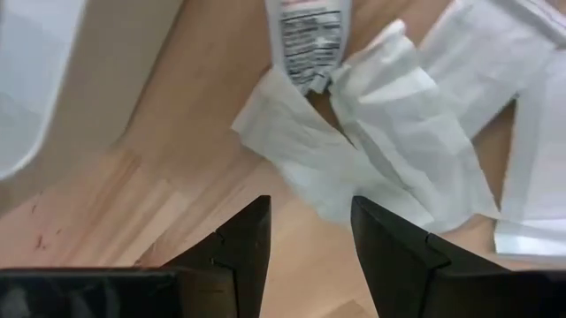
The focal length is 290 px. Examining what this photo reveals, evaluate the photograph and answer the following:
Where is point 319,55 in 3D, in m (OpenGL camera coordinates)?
(0.012, 0.039, -0.104)

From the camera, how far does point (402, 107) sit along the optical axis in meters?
0.101

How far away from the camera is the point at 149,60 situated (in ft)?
0.371

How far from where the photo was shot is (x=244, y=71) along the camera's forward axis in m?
0.112

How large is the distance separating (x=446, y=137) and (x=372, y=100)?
2.9 centimetres

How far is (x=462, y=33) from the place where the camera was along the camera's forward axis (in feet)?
0.306

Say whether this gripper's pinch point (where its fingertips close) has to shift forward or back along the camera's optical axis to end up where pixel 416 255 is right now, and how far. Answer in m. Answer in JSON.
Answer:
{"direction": "back", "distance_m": 0.047}

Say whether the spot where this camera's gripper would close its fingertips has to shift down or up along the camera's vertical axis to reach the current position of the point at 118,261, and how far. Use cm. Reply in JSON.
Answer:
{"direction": "down", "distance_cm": 4.1}

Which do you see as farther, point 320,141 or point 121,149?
point 121,149

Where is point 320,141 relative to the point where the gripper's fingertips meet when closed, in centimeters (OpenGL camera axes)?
(0.4, 2.7, -0.5)

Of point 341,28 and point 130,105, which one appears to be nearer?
point 341,28

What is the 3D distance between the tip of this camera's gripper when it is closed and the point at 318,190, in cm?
1.6

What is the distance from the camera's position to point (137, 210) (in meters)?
0.151

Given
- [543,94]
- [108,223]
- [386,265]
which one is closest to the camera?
[386,265]

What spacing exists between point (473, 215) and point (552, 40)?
6.5 cm

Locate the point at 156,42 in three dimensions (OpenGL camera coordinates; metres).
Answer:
(-0.050, 0.046, -0.110)

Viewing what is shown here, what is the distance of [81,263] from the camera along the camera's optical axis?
0.577 ft

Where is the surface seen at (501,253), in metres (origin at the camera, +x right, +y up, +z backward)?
(0.092, -0.039, -0.120)

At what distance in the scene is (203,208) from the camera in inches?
5.65

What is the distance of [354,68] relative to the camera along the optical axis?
0.335ft

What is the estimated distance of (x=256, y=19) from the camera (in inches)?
4.10

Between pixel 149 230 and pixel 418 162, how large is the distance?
139 mm

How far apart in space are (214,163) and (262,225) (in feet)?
0.182

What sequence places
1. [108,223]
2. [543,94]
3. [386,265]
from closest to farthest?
[386,265] < [543,94] < [108,223]

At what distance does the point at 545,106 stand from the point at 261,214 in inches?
4.01

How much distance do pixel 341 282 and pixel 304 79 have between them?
10.3cm

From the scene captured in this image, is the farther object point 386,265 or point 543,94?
point 543,94
